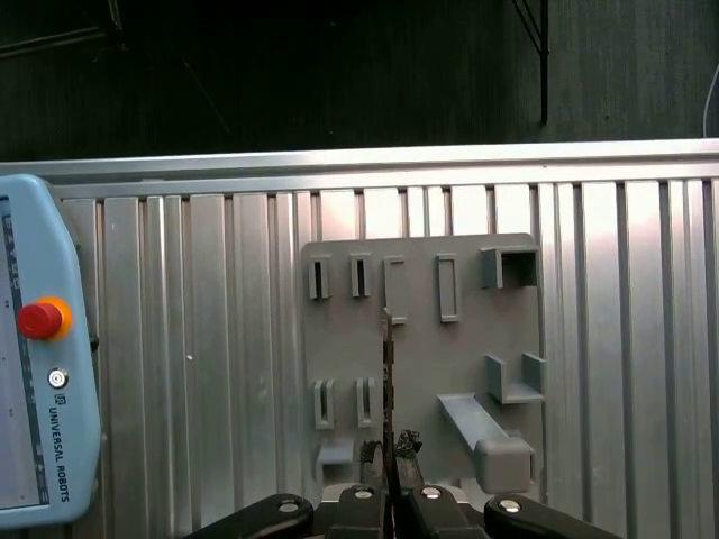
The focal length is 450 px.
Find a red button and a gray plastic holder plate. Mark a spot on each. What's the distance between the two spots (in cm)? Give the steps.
Red button: at (38, 319), depth: about 34.5 cm
Gray plastic holder plate: at (455, 320), depth: about 38.3 cm
Offset in the image plane: about 33.4 cm
Depth offset = 38.3 - 34.5 = 3.8 cm
Distance = sqrt(offset in the image plane^2 + depth offset^2) = sqrt(33.4^2 + 3.8^2) = 33.6 cm
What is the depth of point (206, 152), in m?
1.218
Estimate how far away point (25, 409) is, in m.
0.370
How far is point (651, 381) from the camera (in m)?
0.399
